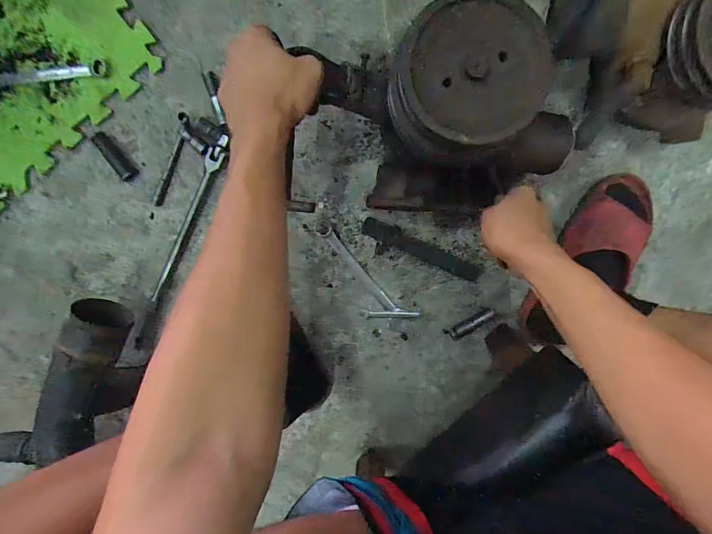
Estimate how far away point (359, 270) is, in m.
0.593
